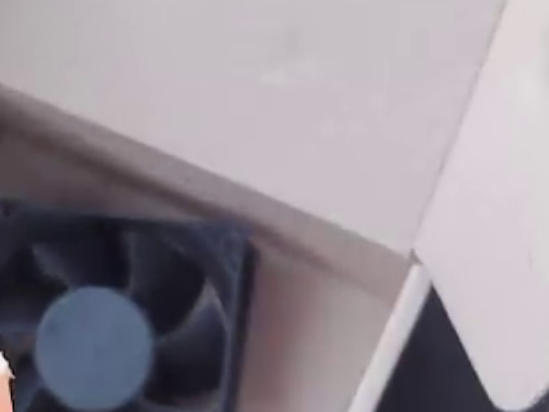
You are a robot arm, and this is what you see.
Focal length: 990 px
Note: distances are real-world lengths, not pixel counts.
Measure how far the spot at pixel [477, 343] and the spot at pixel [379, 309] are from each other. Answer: 5 inches.
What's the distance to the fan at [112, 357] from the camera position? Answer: 12 inches.
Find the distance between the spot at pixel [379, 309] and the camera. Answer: 13 inches.
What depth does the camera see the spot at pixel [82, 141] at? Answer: 12 inches.
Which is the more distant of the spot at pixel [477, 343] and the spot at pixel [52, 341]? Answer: The spot at pixel [52, 341].
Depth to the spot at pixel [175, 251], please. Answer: 13 inches.
